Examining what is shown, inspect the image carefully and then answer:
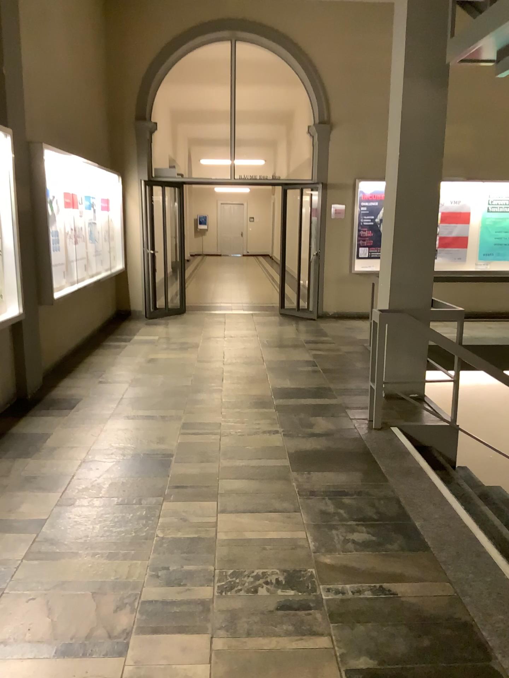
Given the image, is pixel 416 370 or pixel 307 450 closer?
pixel 307 450

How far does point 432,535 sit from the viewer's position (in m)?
2.84

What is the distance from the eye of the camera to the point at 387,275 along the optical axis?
4.37 m

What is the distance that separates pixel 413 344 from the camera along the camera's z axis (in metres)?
4.31

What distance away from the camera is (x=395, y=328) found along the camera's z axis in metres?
4.22

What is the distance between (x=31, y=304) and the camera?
4633 mm

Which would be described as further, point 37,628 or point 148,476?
point 148,476

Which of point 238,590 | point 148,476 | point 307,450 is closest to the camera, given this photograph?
point 238,590

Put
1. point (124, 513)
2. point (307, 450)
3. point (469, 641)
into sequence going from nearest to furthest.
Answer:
point (469, 641)
point (124, 513)
point (307, 450)

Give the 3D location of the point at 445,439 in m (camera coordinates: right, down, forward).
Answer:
(1.48, 0.83, 4.35)

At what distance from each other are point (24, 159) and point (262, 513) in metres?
3.36

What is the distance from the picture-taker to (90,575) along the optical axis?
97.6 inches

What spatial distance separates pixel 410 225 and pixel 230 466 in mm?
2388

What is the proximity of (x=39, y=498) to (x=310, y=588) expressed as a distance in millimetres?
1615

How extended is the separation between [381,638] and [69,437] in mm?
2635

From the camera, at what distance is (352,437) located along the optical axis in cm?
411

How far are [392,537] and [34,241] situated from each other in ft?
11.8

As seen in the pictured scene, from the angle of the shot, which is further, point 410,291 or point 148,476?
point 410,291

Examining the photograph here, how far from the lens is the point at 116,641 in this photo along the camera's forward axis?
6.88ft

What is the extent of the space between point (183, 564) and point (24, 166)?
342 cm

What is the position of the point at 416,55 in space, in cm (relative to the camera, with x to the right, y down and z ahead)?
(115, -194, 397)

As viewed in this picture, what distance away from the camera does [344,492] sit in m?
3.28

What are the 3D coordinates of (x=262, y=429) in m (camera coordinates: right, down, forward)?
(0.07, 0.74, 4.26)
